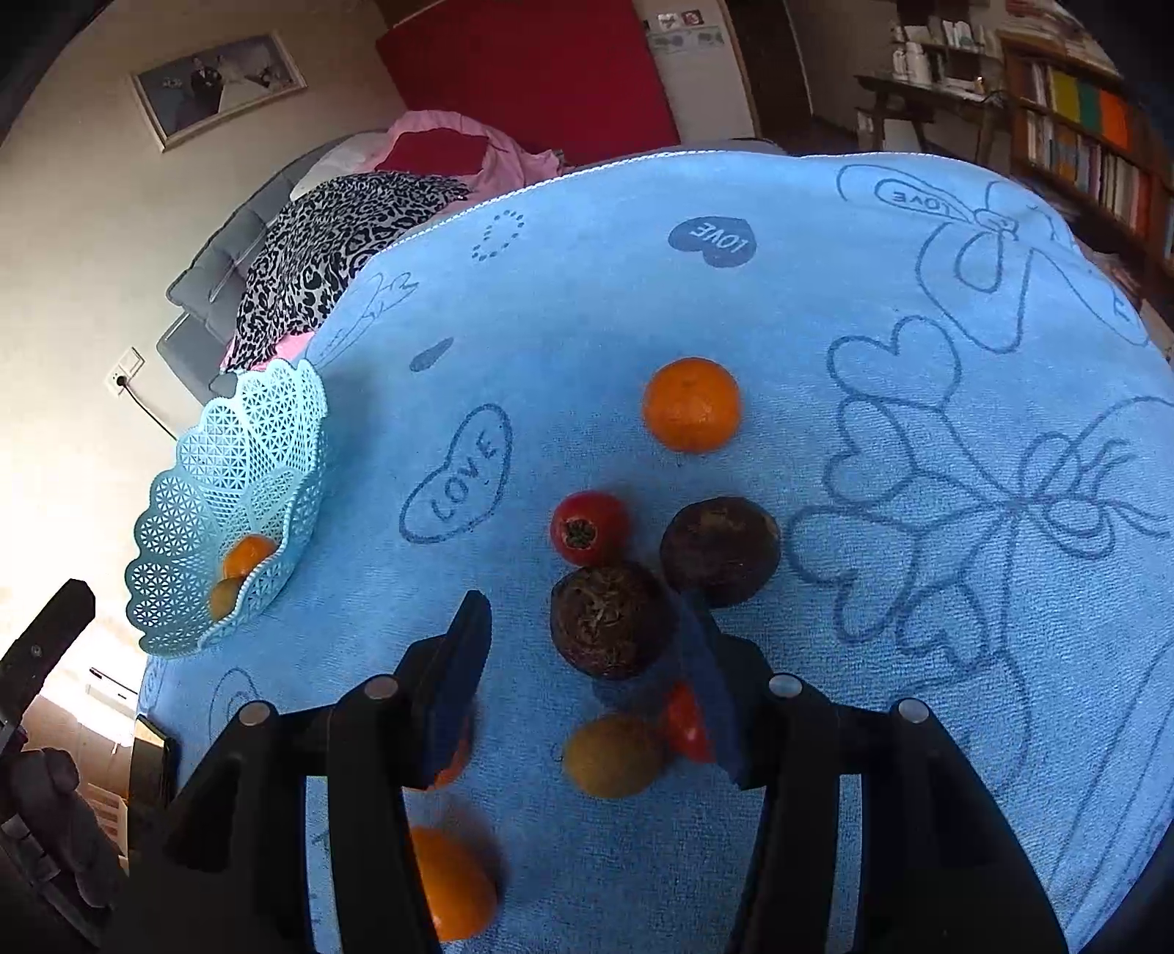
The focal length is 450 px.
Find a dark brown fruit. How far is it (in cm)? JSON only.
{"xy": [613, 621], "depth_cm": 13.3}
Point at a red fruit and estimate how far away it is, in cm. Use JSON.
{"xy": [588, 529], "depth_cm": 15.4}
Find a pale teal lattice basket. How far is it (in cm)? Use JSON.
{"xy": [243, 456], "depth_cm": 28.4}
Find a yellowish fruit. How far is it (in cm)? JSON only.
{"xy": [613, 756], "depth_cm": 10.7}
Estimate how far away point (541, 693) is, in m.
0.146
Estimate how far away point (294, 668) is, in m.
0.182
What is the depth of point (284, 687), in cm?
17.7
